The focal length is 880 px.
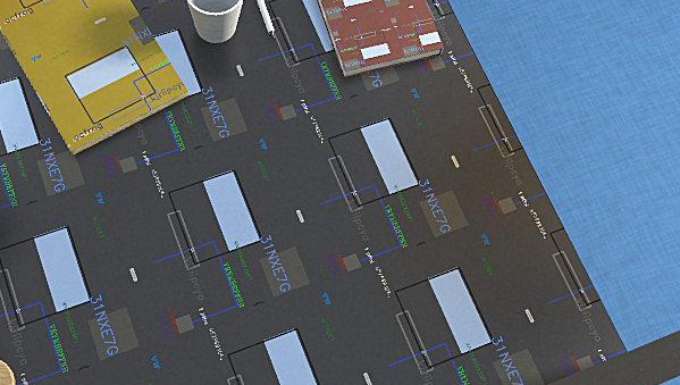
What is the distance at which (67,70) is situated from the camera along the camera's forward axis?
1044 millimetres

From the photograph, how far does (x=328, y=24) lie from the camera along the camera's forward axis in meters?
1.11

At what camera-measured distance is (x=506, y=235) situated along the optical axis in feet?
3.44

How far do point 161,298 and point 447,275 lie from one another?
330mm

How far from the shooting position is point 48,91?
3.386 feet

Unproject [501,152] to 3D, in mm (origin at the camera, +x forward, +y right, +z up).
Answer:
(1087, 197, 49)

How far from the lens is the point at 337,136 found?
1069 millimetres

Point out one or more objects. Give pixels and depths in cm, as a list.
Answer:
- book [86, 51]: 105.6 cm

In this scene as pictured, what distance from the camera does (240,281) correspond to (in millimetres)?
992

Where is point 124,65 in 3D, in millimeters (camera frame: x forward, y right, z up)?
(1055, -263, 155)

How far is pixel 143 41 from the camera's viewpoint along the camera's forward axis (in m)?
1.07

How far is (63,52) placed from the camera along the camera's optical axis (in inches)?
41.41
